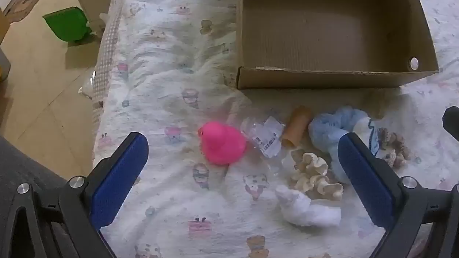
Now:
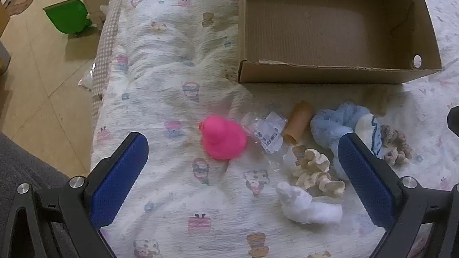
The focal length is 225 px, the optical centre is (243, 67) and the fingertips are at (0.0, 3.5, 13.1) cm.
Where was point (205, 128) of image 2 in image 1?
[204, 134]
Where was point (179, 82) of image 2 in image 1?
[178, 89]
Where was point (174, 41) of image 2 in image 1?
[173, 48]
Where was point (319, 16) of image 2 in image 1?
[316, 22]
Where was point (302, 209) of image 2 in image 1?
[302, 212]
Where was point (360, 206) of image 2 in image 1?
[359, 208]
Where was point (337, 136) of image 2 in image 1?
[334, 140]
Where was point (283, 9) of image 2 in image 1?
[280, 15]
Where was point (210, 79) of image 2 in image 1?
[209, 85]
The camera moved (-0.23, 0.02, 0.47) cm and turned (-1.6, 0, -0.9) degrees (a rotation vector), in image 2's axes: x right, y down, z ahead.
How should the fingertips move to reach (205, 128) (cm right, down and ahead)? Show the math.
In image 1: (204, 134)
Lens distortion: small
With the camera's turn undone = (204, 134) rotated by (1.6, 0, 0.9) degrees = (203, 127)
Shift in x = 203 − 205 = -2 px, too small to triangulate
Estimated depth ≈ 21.5 cm
Right of the camera ≈ -3.7 cm
Down from the camera ≈ 6.1 cm
Offset = (right, down, depth) − fingertips = (-3.7, 6.1, 21.5) − (0.0, 3.5, 13.1) = (-3.7, 2.6, 8.4) cm
Would closing now pinch that exact spot? no
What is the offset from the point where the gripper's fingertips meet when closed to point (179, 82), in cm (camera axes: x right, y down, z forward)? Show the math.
In image 1: (178, 89)
Lens distortion: small
With the camera's turn undone = (178, 89) rotated by (1.6, 0, 0.9) degrees = (178, 82)
Shift in x = 178 − 179 = -1 px, too small to triangulate
Estimated depth ≈ 27.0 cm
Right of the camera ≈ -7.9 cm
Down from the camera ≈ 1.8 cm
Offset = (right, down, depth) − fingertips = (-7.9, 1.8, 27.0) − (0.0, 3.5, 13.1) = (-7.9, -1.7, 13.9) cm
Would closing now pinch that exact spot? no
